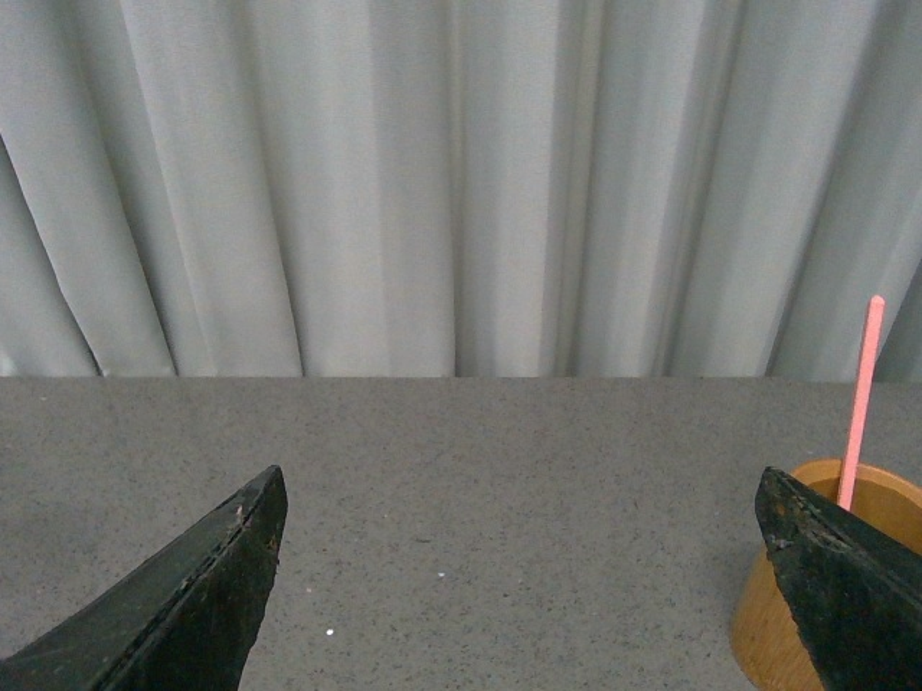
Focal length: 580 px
Which side of the frame, right or left, holds the pinkish-red chopstick seen at column 875, row 308? right
From the camera's view, which side of the gripper, left or right, is opposite the side the pinkish-red chopstick seen at column 875, row 308 is on? left
